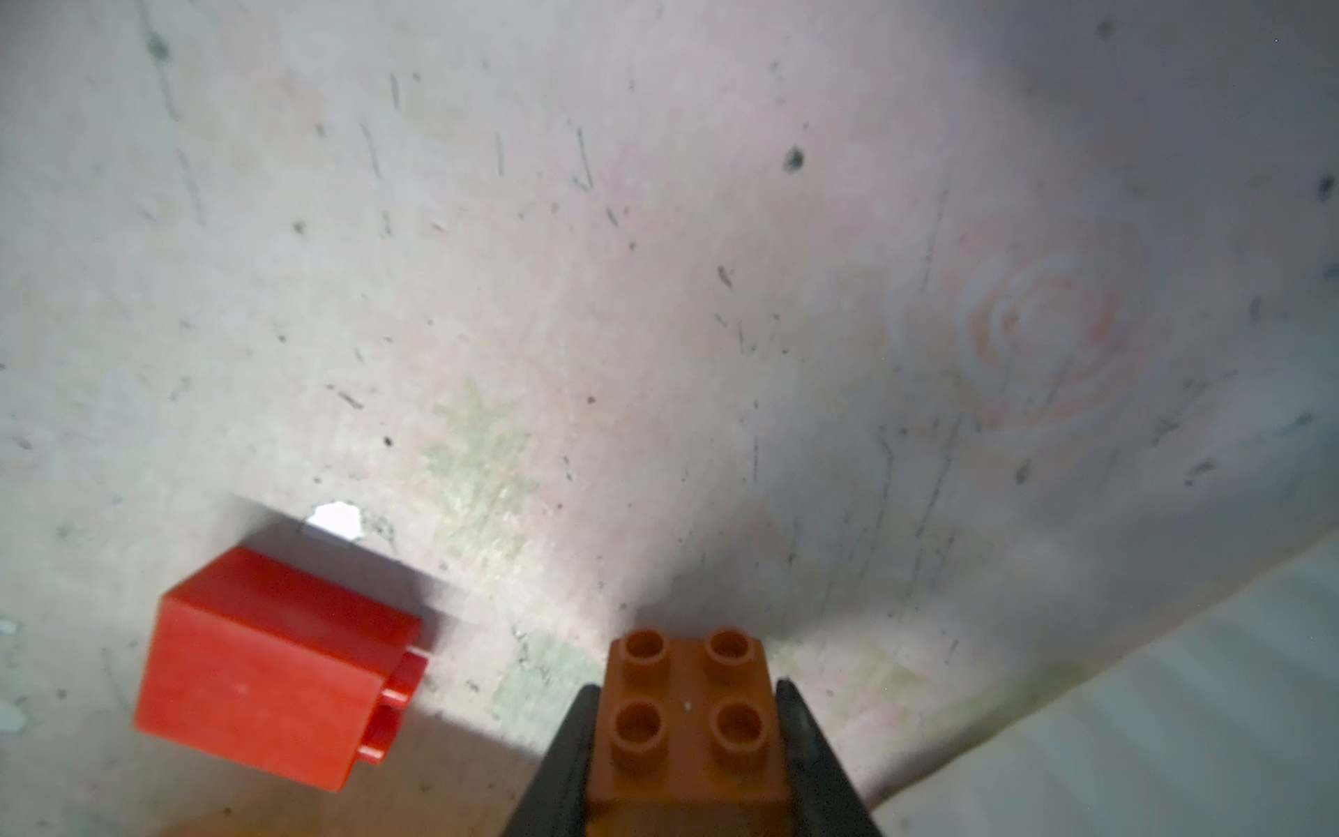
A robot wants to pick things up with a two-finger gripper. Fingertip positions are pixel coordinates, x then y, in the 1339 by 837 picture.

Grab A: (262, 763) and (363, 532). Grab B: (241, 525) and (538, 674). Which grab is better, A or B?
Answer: A

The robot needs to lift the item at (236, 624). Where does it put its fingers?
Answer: [[118, 517], [460, 763]]

